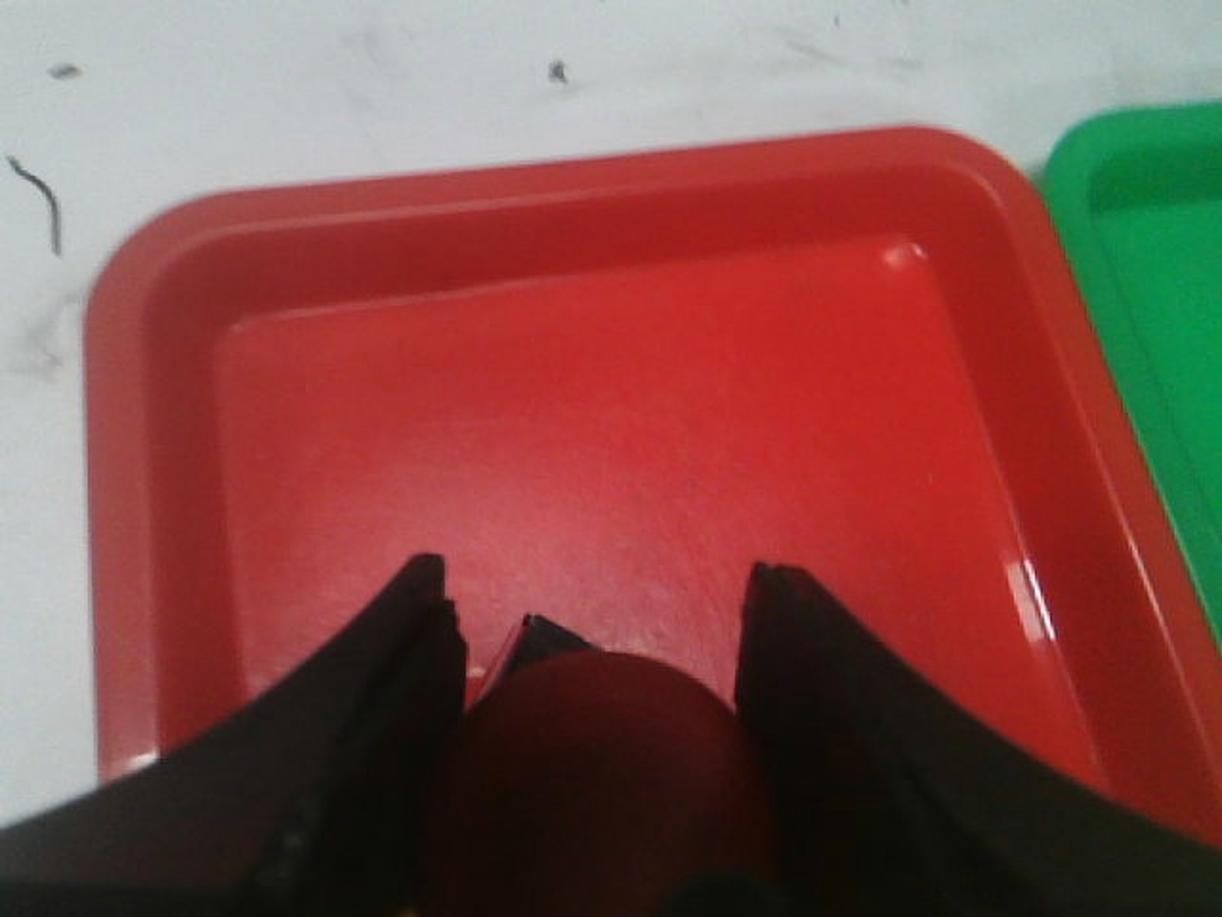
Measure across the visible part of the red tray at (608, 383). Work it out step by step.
Actual span ≈ 26.8 cm
Opposite edges: (90, 427), (1151, 489)
Span in pixels = √((1151 − 90)² + (489 − 427)²) = 1063 px
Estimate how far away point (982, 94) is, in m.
0.327
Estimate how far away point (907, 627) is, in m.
0.260
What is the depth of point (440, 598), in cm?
11.1
